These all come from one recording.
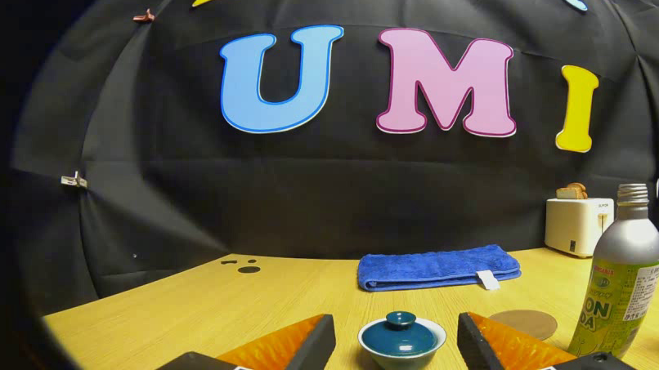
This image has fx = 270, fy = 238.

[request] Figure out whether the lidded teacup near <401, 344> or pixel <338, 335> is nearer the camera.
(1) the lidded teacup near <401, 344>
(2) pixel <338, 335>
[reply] (1)
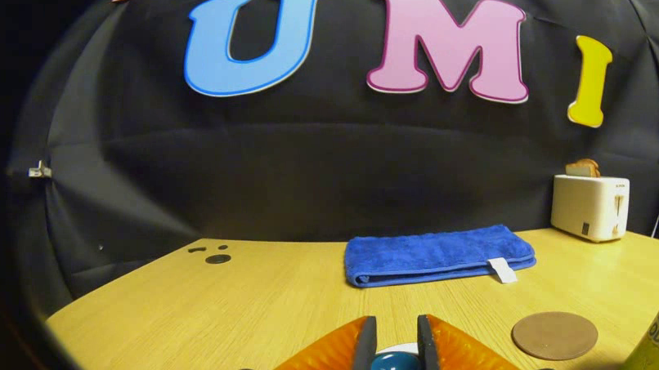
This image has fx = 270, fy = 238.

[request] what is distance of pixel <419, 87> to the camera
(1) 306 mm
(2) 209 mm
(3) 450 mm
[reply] (3)
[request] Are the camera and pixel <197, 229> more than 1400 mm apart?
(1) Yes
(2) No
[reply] (2)
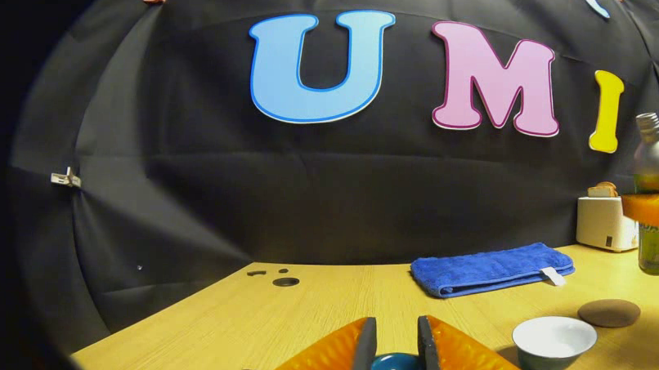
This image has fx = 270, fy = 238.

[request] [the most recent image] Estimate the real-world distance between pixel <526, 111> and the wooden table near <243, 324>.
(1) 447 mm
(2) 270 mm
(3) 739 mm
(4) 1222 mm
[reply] (3)
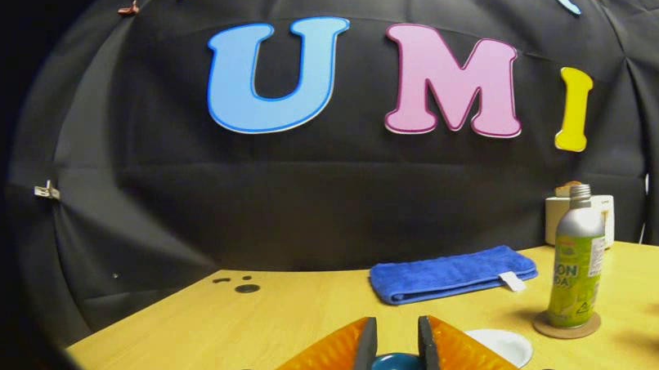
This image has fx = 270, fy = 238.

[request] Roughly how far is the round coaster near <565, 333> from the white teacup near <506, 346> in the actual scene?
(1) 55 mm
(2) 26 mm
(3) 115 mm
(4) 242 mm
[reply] (3)
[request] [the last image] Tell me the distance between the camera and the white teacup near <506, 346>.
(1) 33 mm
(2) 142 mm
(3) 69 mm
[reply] (2)
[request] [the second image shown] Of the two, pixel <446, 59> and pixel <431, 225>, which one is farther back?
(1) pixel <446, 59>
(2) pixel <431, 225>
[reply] (2)
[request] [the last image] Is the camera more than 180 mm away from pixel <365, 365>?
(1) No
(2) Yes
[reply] (1)
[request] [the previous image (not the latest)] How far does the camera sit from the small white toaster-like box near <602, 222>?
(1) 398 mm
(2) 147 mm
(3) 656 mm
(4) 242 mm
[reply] (1)
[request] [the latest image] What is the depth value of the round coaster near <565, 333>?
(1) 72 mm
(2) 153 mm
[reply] (2)
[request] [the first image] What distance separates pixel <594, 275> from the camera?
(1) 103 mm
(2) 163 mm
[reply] (1)
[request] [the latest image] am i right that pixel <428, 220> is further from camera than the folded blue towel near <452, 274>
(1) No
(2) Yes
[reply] (2)
